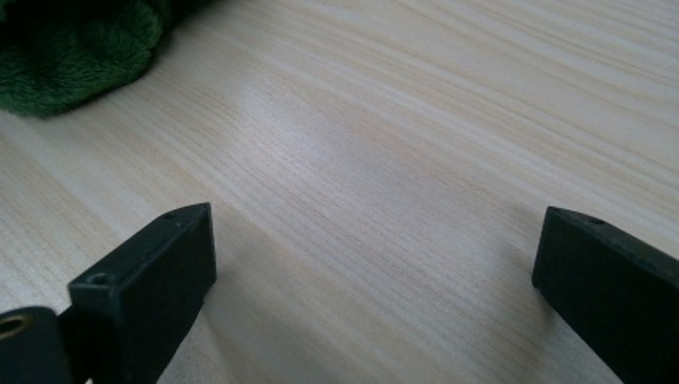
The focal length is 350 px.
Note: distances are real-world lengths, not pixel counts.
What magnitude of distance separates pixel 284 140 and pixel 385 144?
0.116 ft

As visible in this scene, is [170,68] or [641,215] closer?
[641,215]

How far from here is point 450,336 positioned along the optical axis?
0.09m

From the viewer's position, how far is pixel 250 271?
10.2 cm

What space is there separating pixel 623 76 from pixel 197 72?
6.59 inches

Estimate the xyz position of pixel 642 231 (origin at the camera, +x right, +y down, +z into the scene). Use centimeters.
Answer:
(9.4, 1.2, 10.7)

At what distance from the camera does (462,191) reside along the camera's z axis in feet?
0.37

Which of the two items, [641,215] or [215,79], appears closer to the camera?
[641,215]

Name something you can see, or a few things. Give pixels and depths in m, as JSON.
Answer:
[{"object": "toy", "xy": [72, 55], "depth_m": 0.122}]

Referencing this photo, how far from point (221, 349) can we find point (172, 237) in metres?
0.04

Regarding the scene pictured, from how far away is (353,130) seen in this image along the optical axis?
0.12m

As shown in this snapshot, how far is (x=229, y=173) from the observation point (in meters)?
0.12

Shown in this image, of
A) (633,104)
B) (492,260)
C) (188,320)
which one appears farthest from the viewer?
(633,104)

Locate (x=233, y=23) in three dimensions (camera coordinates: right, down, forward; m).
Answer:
(-0.046, -0.073, 0.150)

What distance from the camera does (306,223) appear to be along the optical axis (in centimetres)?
10.8

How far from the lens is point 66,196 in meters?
0.11

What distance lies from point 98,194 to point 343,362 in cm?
9.3

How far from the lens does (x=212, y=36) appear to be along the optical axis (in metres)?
0.15
